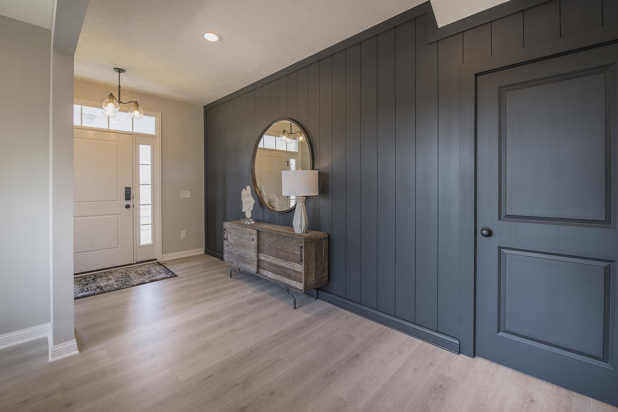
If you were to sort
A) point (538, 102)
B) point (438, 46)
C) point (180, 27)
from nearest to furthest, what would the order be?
point (538, 102) < point (438, 46) < point (180, 27)

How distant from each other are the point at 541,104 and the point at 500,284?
1.14 metres

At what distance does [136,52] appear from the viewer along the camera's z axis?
2.91m

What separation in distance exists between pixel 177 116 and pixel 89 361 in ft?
12.2

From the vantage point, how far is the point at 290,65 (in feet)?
10.6

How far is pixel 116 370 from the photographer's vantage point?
71.0 inches

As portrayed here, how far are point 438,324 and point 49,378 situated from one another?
2.59 meters

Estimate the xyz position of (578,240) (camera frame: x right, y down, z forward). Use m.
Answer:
(1.52, 0.19, 1.59)

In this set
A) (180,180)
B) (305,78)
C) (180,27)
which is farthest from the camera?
(180,180)

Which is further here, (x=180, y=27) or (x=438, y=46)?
(x=180, y=27)

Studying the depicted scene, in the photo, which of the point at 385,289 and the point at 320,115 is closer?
the point at 385,289

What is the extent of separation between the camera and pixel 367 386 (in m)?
1.67

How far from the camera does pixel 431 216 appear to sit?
213 centimetres

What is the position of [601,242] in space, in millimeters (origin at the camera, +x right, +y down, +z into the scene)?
(1576, 199, 1523)

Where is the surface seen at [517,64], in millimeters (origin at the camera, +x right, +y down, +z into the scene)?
(1288, -874, 1742)

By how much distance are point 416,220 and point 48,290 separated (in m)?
3.06

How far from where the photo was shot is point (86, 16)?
2.33 m

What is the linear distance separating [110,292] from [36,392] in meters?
1.67

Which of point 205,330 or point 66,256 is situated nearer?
point 66,256

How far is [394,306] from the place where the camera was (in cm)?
236

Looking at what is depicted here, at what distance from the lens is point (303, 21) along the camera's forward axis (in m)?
2.37

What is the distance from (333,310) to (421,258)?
1011mm

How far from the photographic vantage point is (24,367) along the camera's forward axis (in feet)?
6.09
